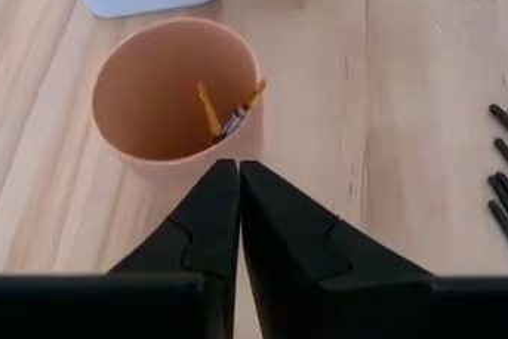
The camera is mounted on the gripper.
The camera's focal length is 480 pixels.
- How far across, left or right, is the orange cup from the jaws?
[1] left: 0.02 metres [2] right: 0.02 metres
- [1]
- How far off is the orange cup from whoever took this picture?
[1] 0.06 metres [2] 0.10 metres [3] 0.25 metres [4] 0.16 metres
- [3]
